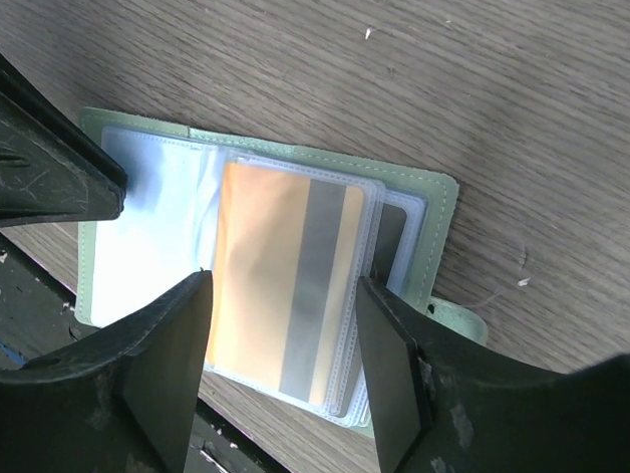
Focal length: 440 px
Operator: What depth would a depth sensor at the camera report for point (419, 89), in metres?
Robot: The depth is 0.14m.
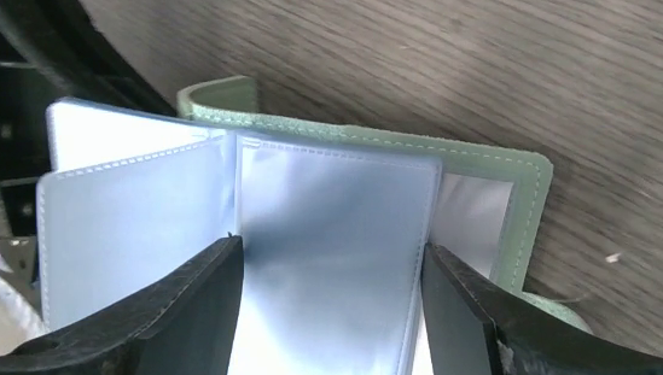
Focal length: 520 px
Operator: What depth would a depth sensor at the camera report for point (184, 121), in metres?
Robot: The depth is 0.16m.
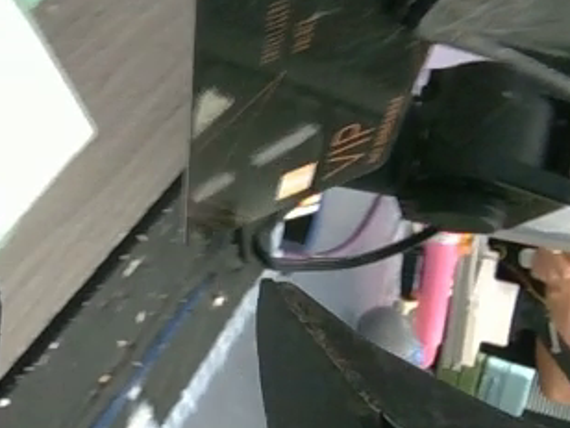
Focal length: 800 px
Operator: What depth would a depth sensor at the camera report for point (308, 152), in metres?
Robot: The depth is 0.15m.
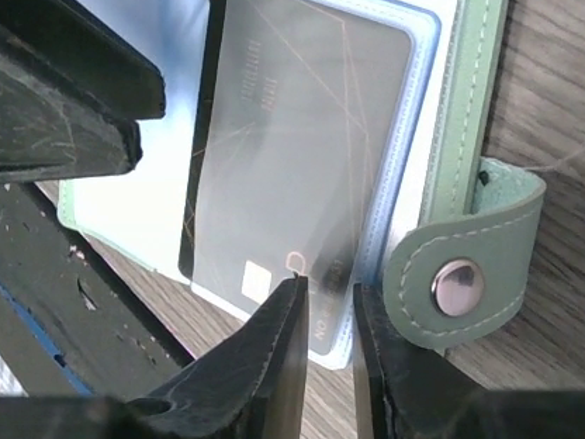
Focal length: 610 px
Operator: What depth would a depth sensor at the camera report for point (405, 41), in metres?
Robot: The depth is 0.13m.
